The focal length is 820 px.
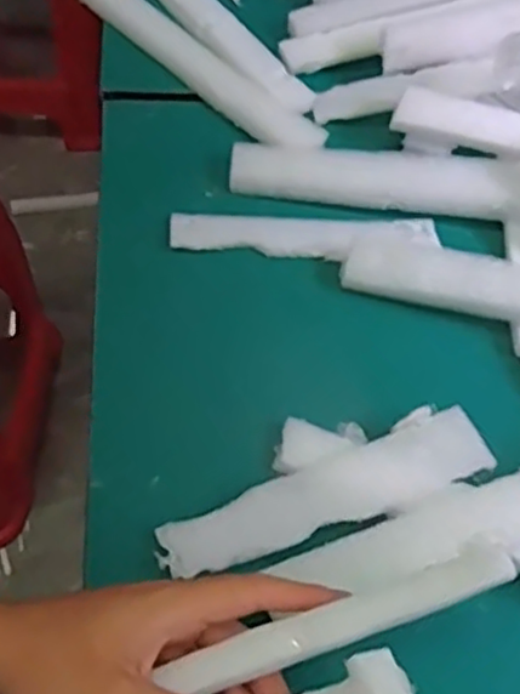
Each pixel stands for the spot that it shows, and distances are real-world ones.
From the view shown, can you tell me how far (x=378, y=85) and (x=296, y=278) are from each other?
0.581 ft

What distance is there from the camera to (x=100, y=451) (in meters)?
0.459

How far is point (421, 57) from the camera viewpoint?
61.1cm

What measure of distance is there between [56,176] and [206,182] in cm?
108.0

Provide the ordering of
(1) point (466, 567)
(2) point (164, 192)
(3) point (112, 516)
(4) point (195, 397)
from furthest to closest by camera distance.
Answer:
(2) point (164, 192) > (4) point (195, 397) > (3) point (112, 516) > (1) point (466, 567)

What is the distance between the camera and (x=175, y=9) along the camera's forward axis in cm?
65.4

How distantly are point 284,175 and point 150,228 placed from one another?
0.336 ft

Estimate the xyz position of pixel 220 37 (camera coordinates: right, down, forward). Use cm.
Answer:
(-3.2, -25.2, 64.9)

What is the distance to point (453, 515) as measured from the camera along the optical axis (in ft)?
1.382

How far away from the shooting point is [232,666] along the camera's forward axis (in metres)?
0.355

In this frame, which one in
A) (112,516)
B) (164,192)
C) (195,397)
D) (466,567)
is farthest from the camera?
(164,192)

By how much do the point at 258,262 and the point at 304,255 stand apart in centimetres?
3.1

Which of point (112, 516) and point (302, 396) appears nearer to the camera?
point (112, 516)

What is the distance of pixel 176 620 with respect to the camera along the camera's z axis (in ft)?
1.175

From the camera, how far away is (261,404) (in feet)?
1.607

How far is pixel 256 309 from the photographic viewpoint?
0.529m

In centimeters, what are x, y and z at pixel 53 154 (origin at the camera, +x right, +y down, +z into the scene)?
(-41.3, -38.6, 157.9)

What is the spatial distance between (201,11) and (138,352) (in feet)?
1.063

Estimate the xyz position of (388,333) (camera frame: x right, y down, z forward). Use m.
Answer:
(0.079, -0.010, 0.532)

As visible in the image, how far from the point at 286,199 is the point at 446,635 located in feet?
0.936

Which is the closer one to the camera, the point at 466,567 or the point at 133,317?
the point at 466,567

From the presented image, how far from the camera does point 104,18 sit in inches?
25.40
